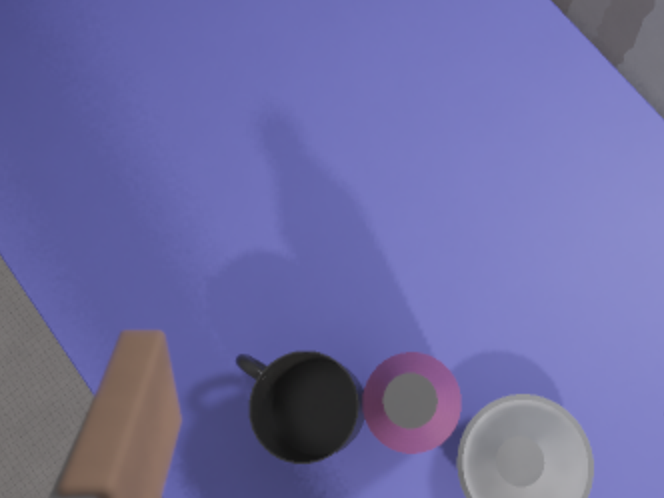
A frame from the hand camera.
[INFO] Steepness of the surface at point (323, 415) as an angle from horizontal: 0 degrees
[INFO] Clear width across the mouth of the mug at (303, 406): 0.07 m
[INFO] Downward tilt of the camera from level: 76 degrees
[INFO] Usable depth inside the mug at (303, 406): 0.08 m
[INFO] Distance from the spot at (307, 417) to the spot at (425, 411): 0.21 m
